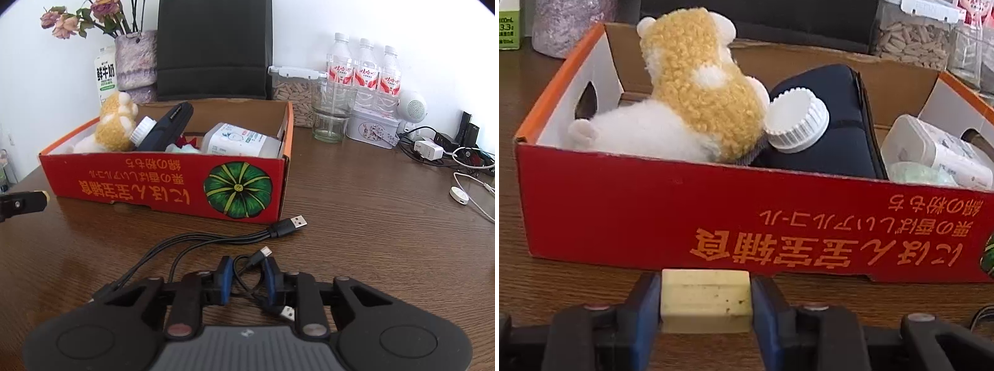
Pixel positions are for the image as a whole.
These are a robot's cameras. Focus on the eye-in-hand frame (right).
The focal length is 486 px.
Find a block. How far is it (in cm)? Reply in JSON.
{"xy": [704, 301], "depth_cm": 12.7}
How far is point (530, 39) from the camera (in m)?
0.580
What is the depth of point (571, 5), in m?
0.500
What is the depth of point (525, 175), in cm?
21.7
